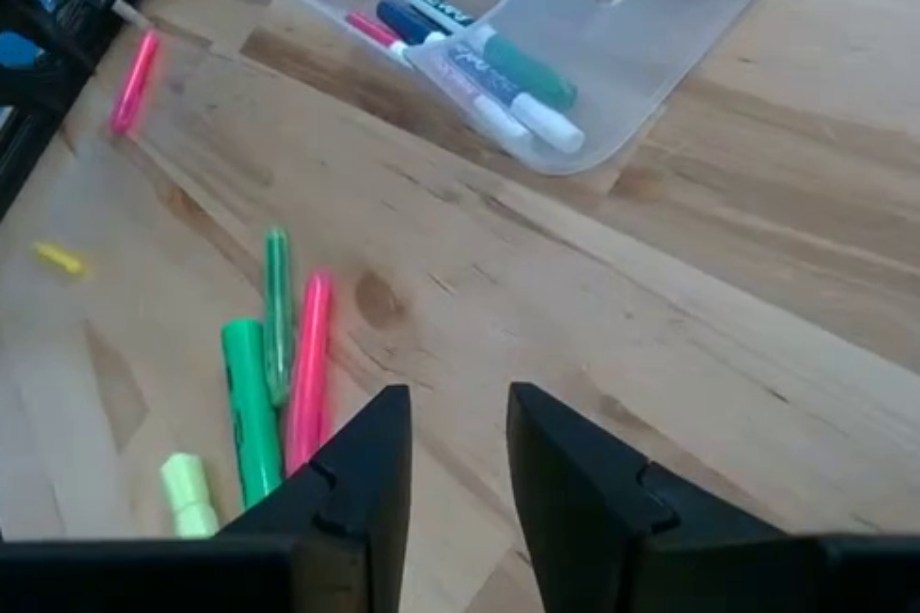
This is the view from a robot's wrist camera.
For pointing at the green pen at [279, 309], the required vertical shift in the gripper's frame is down.
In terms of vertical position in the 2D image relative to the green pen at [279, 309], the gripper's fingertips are further down.
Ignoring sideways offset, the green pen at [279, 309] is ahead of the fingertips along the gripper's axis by 0.15 metres.
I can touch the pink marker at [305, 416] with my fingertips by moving 0.05 metres to the left, 0.07 metres down and 0.11 metres forward.
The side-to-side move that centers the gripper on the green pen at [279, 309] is 0.07 metres to the left.
